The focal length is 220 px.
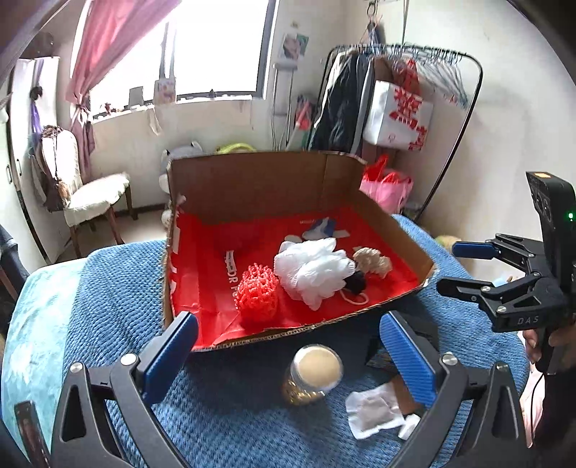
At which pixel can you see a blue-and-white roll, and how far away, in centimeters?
(324, 227), 40.4 centimeters

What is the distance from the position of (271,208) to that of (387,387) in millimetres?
363

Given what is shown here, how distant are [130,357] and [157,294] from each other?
0.241 metres

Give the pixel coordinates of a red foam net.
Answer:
[257,295]

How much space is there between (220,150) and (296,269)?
1628 mm

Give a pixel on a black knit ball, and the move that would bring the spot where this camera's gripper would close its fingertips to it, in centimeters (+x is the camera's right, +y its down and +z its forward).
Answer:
(356, 281), offset (9.5, 0.9, 16.6)

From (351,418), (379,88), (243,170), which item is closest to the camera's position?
(351,418)

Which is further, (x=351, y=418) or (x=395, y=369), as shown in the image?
(x=395, y=369)

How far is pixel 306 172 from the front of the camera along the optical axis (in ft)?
1.318

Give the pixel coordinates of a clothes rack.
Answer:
(476, 96)

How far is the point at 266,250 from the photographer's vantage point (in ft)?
1.201

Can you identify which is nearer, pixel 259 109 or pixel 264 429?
pixel 264 429

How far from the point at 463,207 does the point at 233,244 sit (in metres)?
1.065

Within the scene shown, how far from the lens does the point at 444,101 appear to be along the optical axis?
715mm

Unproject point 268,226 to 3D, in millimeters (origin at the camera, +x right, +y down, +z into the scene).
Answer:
(-40, -45, 420)

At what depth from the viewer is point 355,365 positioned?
0.231 metres

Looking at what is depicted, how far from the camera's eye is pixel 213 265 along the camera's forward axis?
0.321 meters

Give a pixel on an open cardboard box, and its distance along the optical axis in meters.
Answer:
(252, 173), 0.368 meters

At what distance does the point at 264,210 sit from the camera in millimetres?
426

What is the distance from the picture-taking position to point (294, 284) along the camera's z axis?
0.842ft

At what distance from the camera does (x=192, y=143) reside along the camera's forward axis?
146.1 centimetres

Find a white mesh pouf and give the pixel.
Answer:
[313, 268]

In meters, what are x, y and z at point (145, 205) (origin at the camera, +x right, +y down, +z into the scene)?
(-1.266, -0.400, 1.636)
